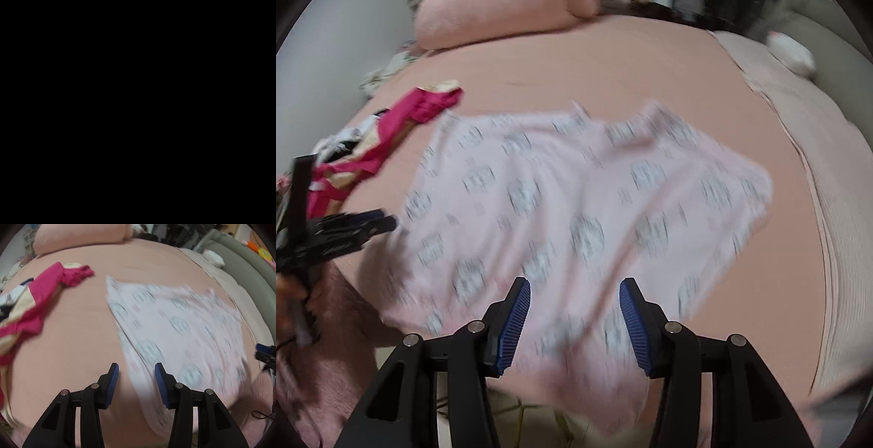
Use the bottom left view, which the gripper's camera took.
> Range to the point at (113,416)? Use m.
0.117m
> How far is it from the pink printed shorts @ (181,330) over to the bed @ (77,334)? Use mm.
197mm
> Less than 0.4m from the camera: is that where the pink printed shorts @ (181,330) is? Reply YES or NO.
YES
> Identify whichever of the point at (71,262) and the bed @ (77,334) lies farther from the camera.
the point at (71,262)
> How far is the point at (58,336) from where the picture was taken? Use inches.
6.4in
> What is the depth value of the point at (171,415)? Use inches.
4.7in
